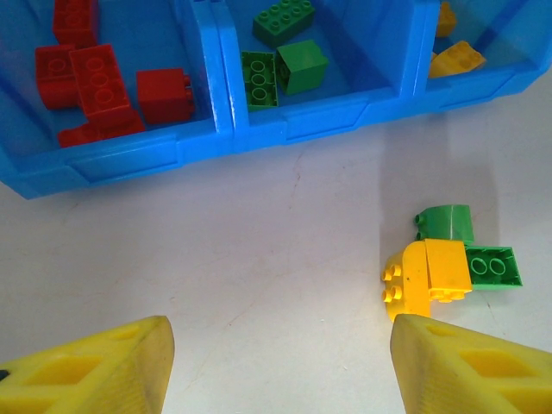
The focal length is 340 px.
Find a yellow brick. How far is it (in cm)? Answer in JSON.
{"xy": [405, 295], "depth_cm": 23.9}
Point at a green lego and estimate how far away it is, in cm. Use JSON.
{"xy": [302, 64], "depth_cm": 31.0}
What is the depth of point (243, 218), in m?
0.28
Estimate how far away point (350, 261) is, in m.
0.28
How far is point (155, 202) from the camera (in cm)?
27.6
